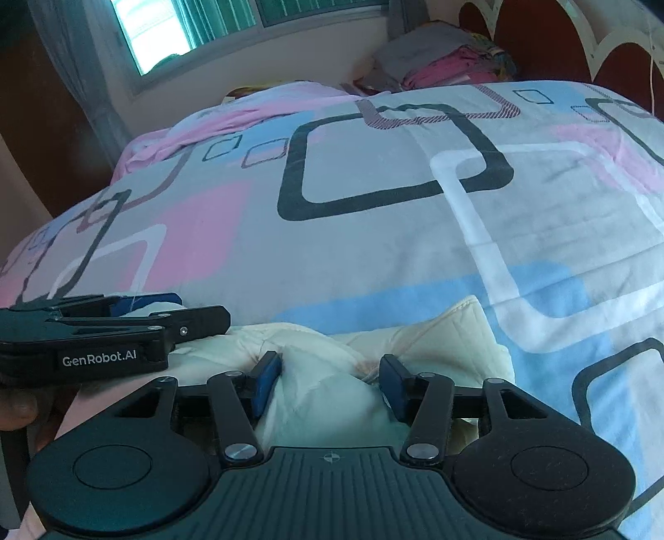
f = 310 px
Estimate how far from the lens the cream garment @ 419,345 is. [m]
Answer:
0.139 metres or so.
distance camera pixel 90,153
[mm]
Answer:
It's 1488 millimetres away.
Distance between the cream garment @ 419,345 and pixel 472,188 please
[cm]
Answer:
About 20.5 centimetres apart.
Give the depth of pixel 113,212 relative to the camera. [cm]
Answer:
44.4 centimetres from the camera.
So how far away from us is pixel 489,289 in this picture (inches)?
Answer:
About 7.9 inches from the camera.
